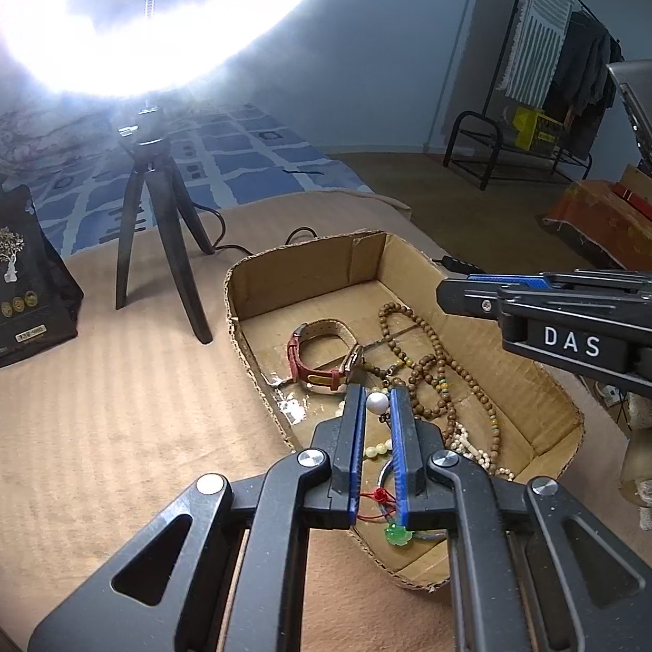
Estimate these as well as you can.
To lose sight of the black tripod at 156,166 as quickly as possible by panning, which way should the camera go, right or left?
Answer: right
Moving at the same steady speed straight from the camera, which could the gripper reach first, the black tripod at 156,166 or the white bead at 378,402?
Answer: the white bead
If y grows downward from the top of the photo, does the black tripod at 156,166 have a bigger y than the red-strapped watch at 331,378?
Answer: no
In top-left-origin pixel coordinates, is the y of the white bead at 378,402 minus the y of the black tripod at 156,166 positive or negative?
Answer: positive
